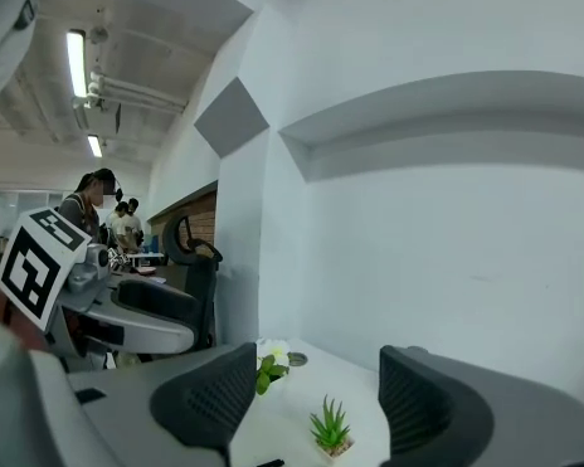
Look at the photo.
Q: distance camera point column 449, row 103
Options: 629 mm | 1199 mm | 330 mm | 173 mm
A: 330 mm
Q: What is the distance between the camera and point column 157, row 219?
Options: 3268 mm | 1702 mm
A: 3268 mm
Q: Which of the two, point column 184, row 108 or point column 387, row 296, is further from the camera?
Options: point column 184, row 108 | point column 387, row 296
A: point column 184, row 108
Q: I need to know if point column 205, row 272 is closer than 980 mm to the camera.
Options: No | Yes
A: Yes
Q: Need depth of point column 361, row 268 from the camera.
Options: 1944 mm | 1030 mm | 290 mm | 546 mm
A: 546 mm
